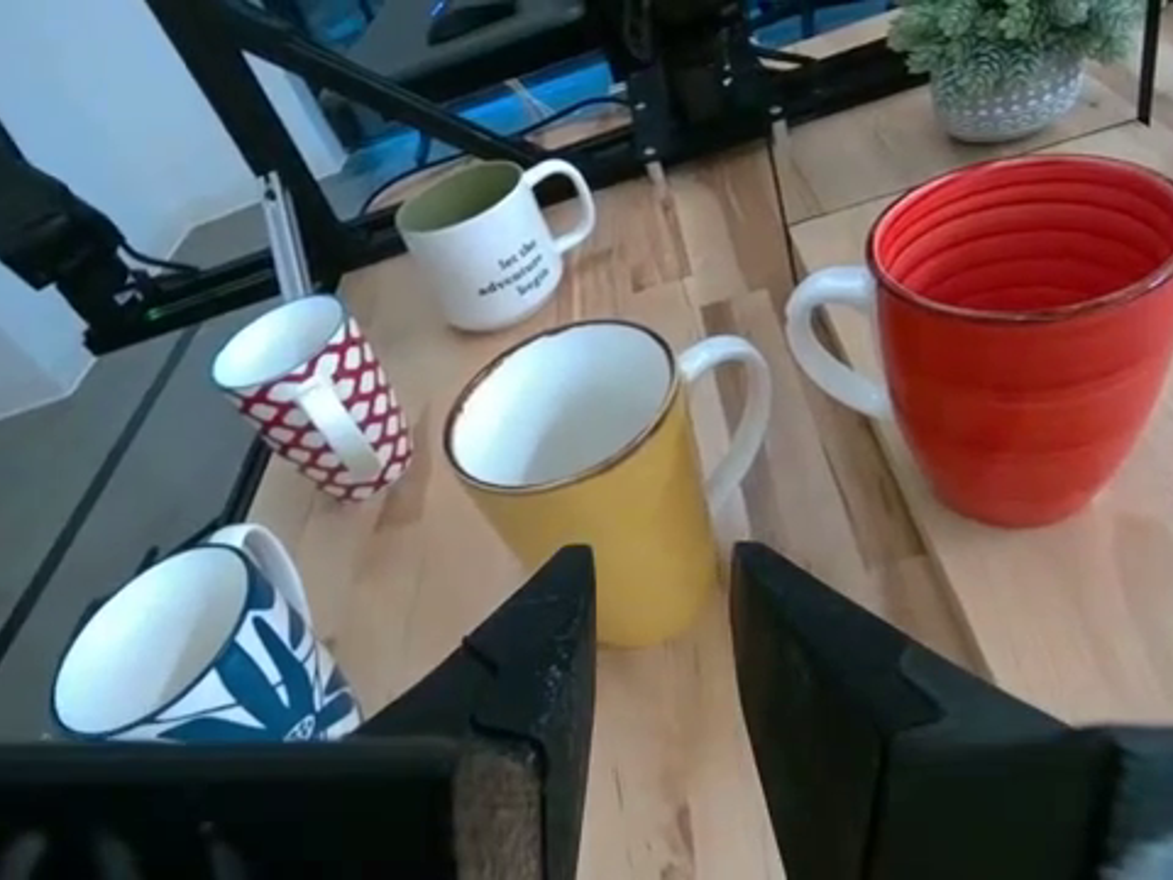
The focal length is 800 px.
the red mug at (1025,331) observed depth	211 millimeters
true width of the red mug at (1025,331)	82 millimeters
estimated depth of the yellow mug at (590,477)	267 millimeters
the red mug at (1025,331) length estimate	123 millimeters
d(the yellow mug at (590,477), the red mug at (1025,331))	136 millimeters
